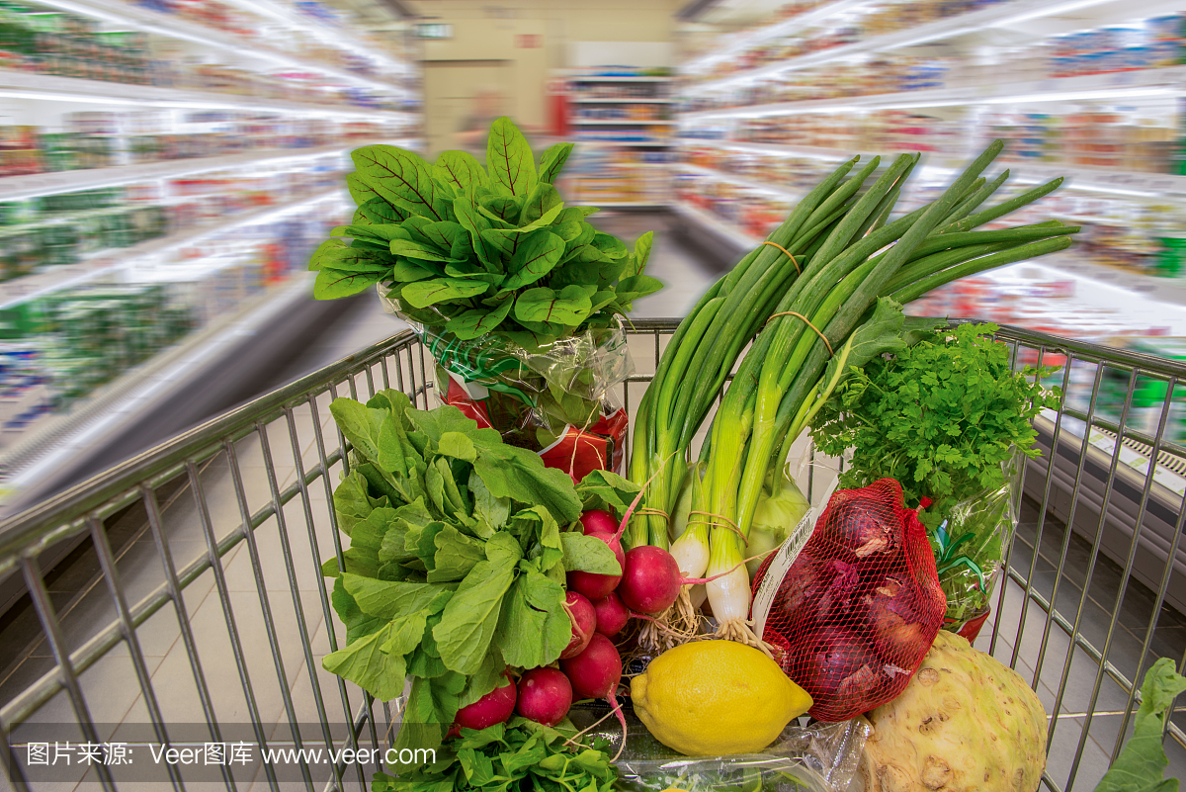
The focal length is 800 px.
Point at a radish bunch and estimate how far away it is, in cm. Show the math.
Pixel: (580, 653)
Edges: (487, 726), (653, 548)
Apparent size = sqrt((653 - 487)**2 + (726 - 548)**2) = 243 px
Physical size ~ 13.0 cm
Distance from the camera = focal length * physical size / apparent size = 800 * 13.0 / 243 = 42.8 cm
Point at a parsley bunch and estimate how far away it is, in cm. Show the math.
Pixel: (936, 416)
Edges: (819, 447), (1057, 388)
Apparent size = sqrt((1057 - 819)**2 + (447 - 388)**2) = 245 px
Physical size ~ 14.9 cm
Distance from the camera = focal length * physical size / apparent size = 800 * 14.9 / 245 = 48.7 cm
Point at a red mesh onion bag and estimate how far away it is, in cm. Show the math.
Pixel: (858, 602)
Edges: (829, 719), (889, 480)
Apparent size = sqrt((889 - 829)**2 + (719 - 480)**2) = 246 px
Physical size ~ 13.8 cm
Distance from the camera = focal length * physical size / apparent size = 800 * 13.8 / 246 = 44.9 cm
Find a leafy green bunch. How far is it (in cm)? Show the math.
Pixel: (453, 558)
Edges: (439, 743), (453, 408)
Apparent size = sqrt((453 - 439)**2 + (743 - 408)**2) = 335 px
Physical size ~ 17.1 cm
Distance from the camera = focal length * physical size / apparent size = 800 * 17.1 / 335 = 40.8 cm
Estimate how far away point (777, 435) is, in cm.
56.3
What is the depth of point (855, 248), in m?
0.583
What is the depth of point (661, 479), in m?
0.576
